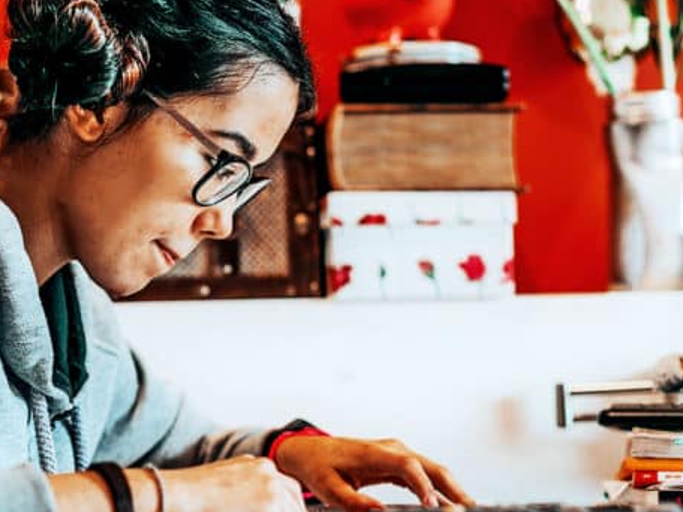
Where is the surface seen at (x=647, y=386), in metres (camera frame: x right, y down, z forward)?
(0.37, 0.16, 1.63)

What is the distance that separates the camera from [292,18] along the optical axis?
1264 mm

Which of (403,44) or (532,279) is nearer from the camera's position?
(403,44)

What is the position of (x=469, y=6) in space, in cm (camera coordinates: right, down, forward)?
(20, -39, 204)

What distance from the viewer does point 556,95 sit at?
6.73 ft

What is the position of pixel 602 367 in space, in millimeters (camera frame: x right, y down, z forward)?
(330, 141, 1678)

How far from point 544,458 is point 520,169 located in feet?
1.77

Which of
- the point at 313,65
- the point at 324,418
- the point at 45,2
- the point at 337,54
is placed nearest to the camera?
the point at 45,2

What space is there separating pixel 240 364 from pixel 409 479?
1.41 ft

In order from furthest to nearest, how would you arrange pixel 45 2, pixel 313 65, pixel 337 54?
pixel 337 54
pixel 313 65
pixel 45 2

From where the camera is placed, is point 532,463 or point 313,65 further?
point 532,463

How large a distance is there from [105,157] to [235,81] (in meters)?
0.13

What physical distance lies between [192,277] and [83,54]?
612 millimetres

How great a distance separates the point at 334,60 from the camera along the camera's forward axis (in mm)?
1988

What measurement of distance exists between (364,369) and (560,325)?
255 mm

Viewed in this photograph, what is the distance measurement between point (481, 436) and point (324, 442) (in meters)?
0.38

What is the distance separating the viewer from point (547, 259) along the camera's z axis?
80.3 inches

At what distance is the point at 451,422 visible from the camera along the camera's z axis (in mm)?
1655

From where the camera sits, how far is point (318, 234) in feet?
5.56

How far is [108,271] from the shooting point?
1.20m

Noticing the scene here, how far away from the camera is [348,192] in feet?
5.42

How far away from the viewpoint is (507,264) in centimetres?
168

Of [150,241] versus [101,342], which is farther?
[101,342]
